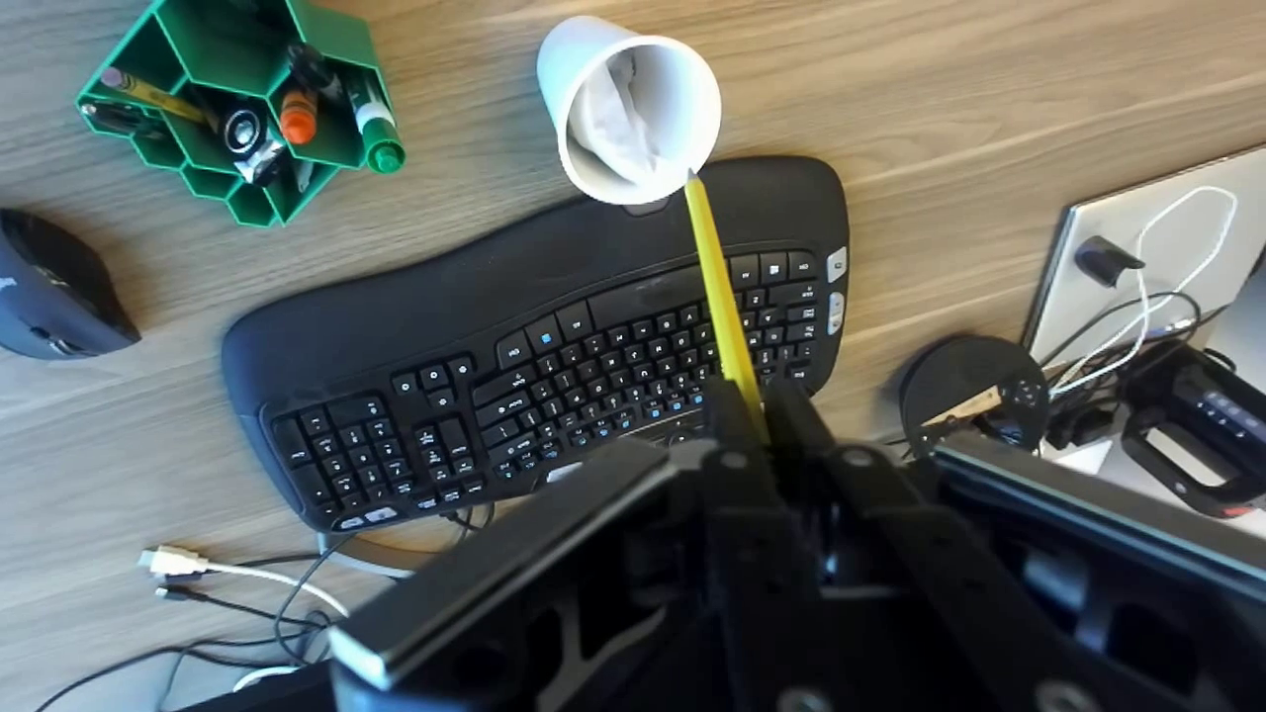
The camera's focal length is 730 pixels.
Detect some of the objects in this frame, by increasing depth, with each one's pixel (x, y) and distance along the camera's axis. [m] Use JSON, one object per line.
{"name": "orange marker", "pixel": [298, 117], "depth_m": 0.316}
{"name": "green hexagonal pen holder", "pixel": [238, 47], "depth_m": 0.339}
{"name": "green marker", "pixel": [375, 121], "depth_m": 0.339}
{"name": "white tissue", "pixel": [603, 119], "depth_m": 0.376}
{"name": "white cup", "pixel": [676, 92], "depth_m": 0.396}
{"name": "black computer mouse", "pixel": [58, 301], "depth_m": 0.403}
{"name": "black keyboard", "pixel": [485, 370], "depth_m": 0.520}
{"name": "black round plastic object", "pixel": [954, 371], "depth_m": 0.714}

